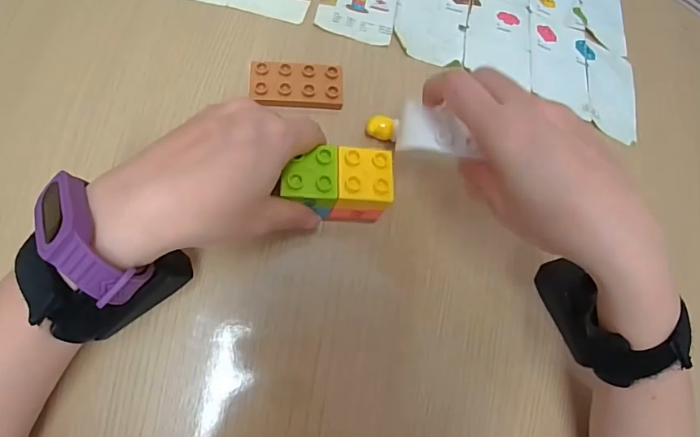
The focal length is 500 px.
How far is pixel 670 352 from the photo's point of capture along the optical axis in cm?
20.6

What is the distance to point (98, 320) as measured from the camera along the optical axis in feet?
0.67

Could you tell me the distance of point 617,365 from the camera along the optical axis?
0.23m

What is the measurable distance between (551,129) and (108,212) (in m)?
0.20

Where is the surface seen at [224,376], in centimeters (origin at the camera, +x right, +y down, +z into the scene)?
(-7.5, 9.4, 28.3)

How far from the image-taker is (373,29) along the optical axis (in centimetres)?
36.9

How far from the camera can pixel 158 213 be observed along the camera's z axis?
20.0 cm

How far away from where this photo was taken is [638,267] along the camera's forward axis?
0.20 meters

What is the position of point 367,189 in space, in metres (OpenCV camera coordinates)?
(0.010, -0.017, 0.282)

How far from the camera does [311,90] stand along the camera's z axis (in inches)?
13.11

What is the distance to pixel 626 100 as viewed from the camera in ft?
1.34

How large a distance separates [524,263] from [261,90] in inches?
8.54

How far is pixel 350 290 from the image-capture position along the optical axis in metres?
0.31

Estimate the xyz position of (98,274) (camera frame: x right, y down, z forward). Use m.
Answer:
(-0.100, 0.020, 0.181)
